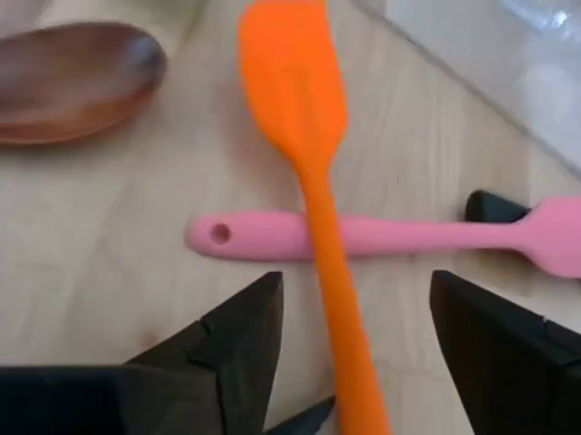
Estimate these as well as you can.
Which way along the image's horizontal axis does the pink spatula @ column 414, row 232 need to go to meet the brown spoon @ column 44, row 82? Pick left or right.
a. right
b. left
b. left

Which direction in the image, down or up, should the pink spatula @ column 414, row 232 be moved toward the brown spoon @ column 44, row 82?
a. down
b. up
b. up

